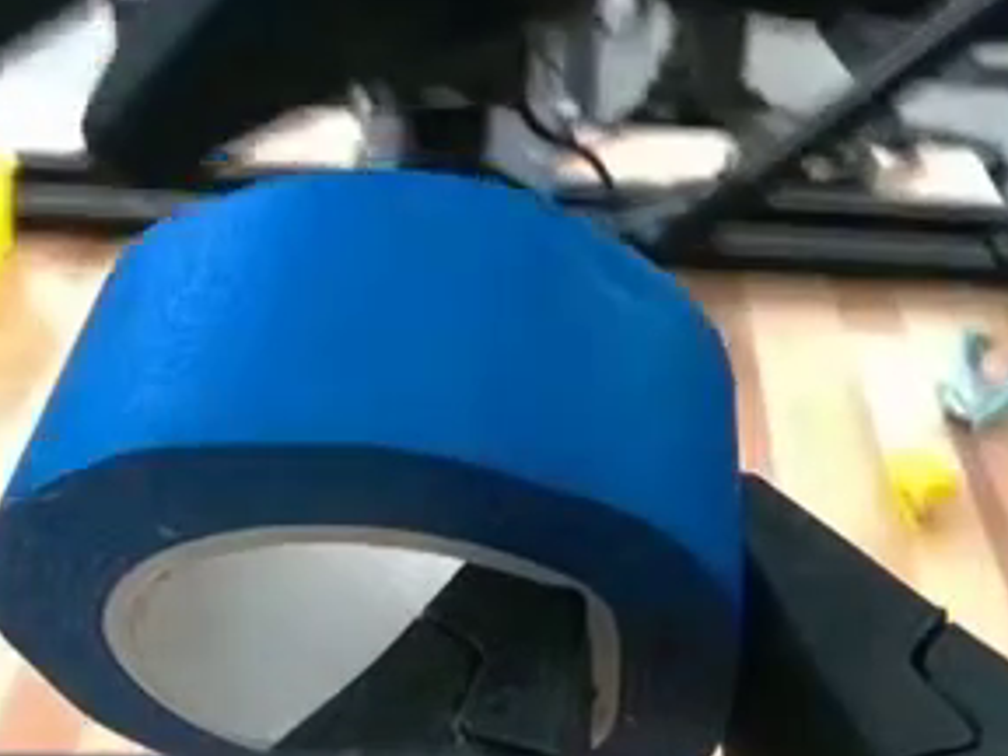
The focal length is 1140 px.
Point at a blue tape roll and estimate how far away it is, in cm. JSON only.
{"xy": [390, 365], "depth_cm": 7.1}
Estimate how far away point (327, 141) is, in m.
0.787
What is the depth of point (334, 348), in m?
0.072
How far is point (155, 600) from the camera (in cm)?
9.2
